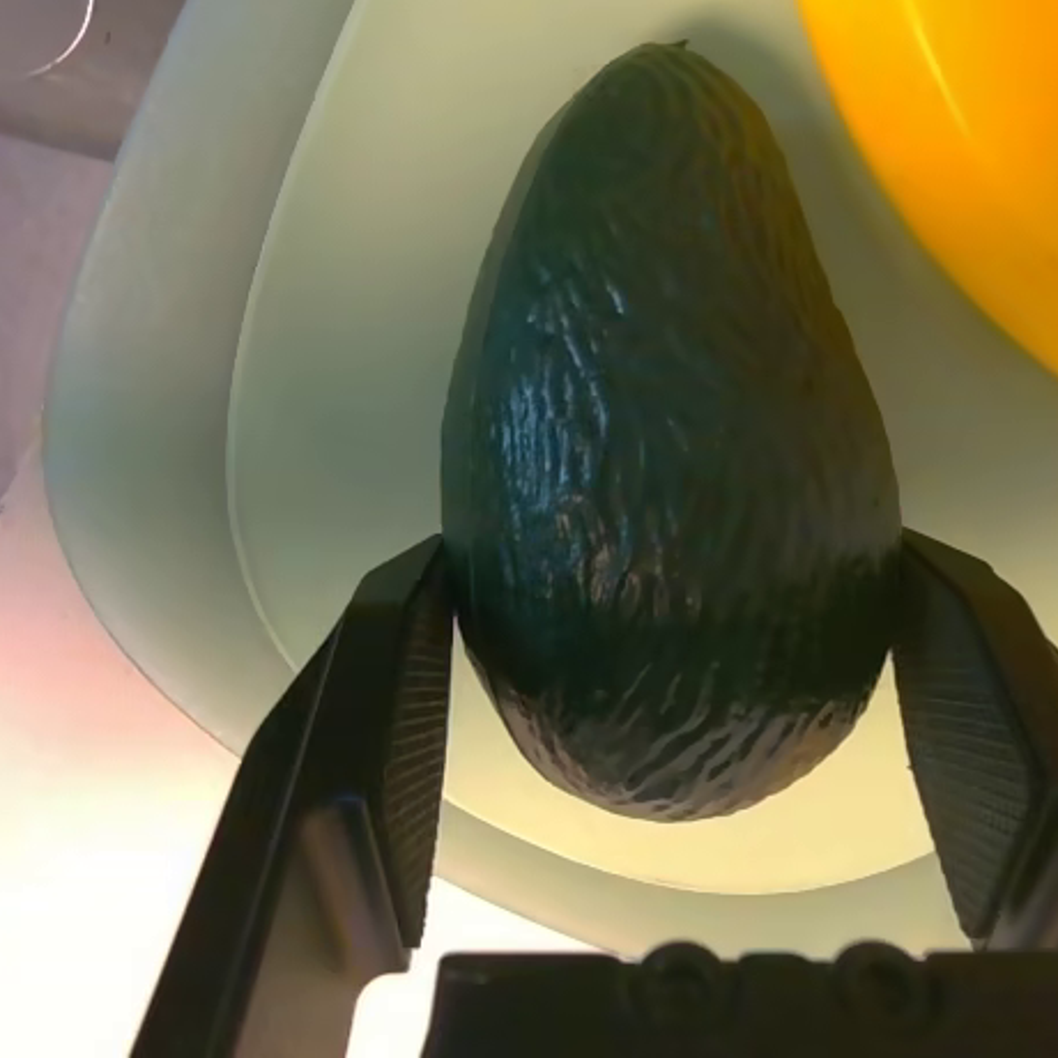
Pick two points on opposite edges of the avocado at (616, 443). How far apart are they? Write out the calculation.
Actual size ≈ 5.2 cm
Opposite edges: (442, 478), (871, 393)
Size in the image = √((871 − 442)² + (478 − 393)²) = 437 px
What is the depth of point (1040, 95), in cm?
11.4
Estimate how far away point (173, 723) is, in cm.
17.0
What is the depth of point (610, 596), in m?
0.098
